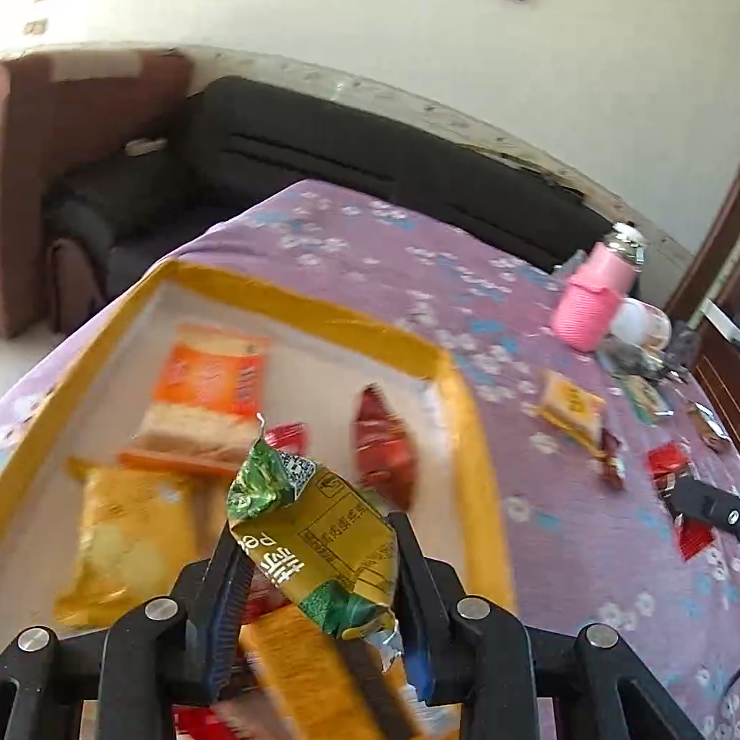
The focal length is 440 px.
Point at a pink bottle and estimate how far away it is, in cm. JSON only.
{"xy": [595, 301], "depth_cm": 47.2}
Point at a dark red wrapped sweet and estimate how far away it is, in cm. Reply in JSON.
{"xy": [384, 444], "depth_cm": 23.9}
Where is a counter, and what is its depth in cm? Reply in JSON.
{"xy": [552, 536], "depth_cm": 27.4}
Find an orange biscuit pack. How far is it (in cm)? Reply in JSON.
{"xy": [210, 394], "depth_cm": 22.4}
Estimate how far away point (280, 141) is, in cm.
132.2
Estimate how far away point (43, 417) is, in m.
0.171
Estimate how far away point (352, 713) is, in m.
0.136
